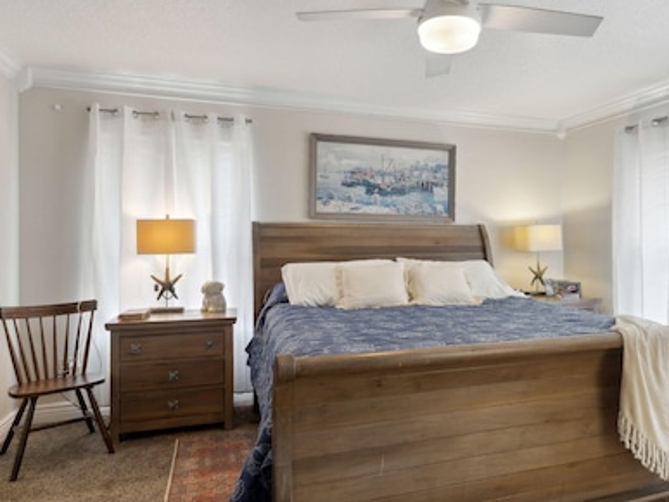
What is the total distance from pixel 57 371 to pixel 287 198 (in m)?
1.92

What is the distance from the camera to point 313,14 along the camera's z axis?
6.29 ft

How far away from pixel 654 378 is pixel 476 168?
9.22 feet

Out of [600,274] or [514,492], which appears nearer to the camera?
[514,492]

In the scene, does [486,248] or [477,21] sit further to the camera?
[486,248]

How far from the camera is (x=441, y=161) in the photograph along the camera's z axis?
4149 millimetres

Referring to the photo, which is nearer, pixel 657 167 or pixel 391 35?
pixel 391 35

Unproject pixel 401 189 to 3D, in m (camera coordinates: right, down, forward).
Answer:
(0.61, -0.54, 4.07)

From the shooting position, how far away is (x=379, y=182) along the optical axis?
4039 millimetres

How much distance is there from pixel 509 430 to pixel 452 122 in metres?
3.08

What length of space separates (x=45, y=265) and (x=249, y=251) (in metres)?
1.34

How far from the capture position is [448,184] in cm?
417

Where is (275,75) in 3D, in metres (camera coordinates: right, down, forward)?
(-0.39, -1.26, 3.44)

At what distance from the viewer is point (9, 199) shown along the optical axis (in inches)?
137

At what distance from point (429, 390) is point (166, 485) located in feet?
5.34

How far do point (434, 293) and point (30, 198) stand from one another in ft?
9.41

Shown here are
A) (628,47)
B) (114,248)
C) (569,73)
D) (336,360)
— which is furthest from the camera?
(114,248)

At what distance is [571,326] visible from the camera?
2.25 m

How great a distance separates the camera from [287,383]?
1587 mm

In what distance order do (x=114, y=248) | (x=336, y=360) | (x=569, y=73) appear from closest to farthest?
(x=336, y=360)
(x=569, y=73)
(x=114, y=248)

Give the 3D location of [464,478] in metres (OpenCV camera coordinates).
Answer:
(0.49, 0.85, 1.73)

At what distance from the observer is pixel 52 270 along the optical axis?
3.67 metres

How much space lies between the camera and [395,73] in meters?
3.24
